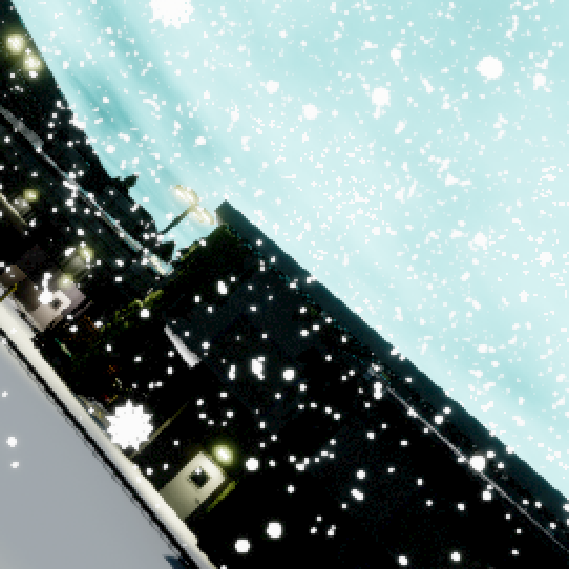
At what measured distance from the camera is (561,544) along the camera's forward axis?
23.4m

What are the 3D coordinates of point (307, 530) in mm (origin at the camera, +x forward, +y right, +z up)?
(18673, 560, -6887)

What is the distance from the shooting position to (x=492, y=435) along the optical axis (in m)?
24.3

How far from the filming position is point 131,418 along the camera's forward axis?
2.39 m

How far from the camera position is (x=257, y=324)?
94.6ft

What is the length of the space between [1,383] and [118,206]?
97.3 ft

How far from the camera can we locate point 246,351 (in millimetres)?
28520

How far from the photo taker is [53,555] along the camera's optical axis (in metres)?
10.4

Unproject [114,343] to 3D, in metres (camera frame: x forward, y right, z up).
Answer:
(28.21, -7.43, -2.58)

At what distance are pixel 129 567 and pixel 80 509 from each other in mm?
1675

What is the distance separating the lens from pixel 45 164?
43901 millimetres

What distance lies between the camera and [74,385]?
27702mm

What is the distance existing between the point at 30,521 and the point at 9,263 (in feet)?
110

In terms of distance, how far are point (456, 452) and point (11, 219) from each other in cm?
2973

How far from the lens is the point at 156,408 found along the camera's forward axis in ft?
89.1

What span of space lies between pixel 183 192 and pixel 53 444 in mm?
16205

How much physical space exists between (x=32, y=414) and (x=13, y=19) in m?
46.7

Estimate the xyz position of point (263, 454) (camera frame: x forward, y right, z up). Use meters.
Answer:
(26.49, -0.95, -6.80)
